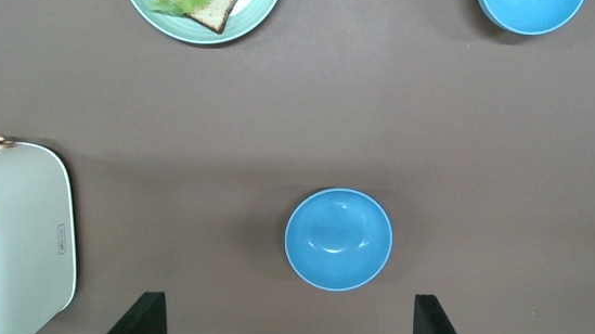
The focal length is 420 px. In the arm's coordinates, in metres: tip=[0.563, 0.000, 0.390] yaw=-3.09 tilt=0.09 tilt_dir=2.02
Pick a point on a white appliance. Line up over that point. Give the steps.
White appliance: pixel (23, 258)
Spot straight below the gripper: (300, 141)
Gap right in the picture ≈ -0.297 m
Gap up in the picture ≈ -0.098 m
Picture right, in the arm's axes = (cos(yaw), sin(yaw)) = (cos(-3.09), sin(-3.09)) = (-0.999, -0.052)
Picture up, in the arm's axes = (-sin(yaw), cos(yaw)) = (0.052, -0.999)
Move = gap right × picture right + gap up × picture up = -0.297 × (-0.999, -0.052) + (-0.098) × (0.052, -0.999) = (0.292, 0.113) m
Goal = tip + move = (0.563, 0.000) + (0.292, 0.113) = (0.855, 0.113) m
Length of the move = √(0.292² + 0.113²) = 0.313 m
Lined up before the move (within 0.02 m)? 0.313 ≥ 0.02, so no
